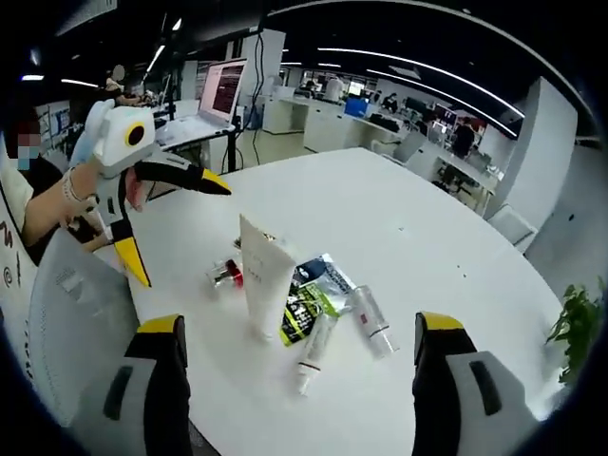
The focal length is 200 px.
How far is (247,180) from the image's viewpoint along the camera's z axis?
1.871 feet

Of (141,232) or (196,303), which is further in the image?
(141,232)

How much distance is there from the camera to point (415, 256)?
0.420 m

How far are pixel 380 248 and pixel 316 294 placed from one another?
204 mm

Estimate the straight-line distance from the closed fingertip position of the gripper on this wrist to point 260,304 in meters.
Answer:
0.073

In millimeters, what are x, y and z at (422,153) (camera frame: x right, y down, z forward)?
(1305, -804, 1762)

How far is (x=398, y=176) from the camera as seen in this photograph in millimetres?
822

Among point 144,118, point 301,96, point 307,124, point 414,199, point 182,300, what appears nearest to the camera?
point 144,118

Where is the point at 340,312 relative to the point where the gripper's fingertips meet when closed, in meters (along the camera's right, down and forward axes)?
(0.052, 0.078, 0.167)

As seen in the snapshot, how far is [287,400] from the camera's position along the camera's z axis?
0.602ft

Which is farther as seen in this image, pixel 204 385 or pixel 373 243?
pixel 373 243

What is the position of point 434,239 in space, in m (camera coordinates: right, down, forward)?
(0.386, 0.033, 0.485)

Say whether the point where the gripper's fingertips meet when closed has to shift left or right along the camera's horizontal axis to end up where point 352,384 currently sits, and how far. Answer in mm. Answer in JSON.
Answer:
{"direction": "right", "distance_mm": 60}

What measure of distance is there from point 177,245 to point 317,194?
1.281ft

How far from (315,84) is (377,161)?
5.230 meters

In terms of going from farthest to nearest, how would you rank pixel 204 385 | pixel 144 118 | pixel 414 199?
1. pixel 414 199
2. pixel 204 385
3. pixel 144 118

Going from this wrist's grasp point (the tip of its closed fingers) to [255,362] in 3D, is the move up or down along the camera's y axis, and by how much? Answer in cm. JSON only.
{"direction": "down", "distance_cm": 12.3}

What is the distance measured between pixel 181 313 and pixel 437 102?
238.71 inches

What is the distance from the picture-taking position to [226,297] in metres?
0.288

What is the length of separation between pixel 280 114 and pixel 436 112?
3.623m

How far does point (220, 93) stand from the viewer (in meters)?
0.547

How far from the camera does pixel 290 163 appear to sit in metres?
0.712

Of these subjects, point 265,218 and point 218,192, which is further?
point 265,218

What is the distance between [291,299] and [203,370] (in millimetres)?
173

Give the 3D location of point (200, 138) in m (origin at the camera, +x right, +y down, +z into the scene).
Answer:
(-0.298, -0.270, 0.505)

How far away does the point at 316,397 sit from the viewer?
190 mm

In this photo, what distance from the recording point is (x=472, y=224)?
61.9 centimetres
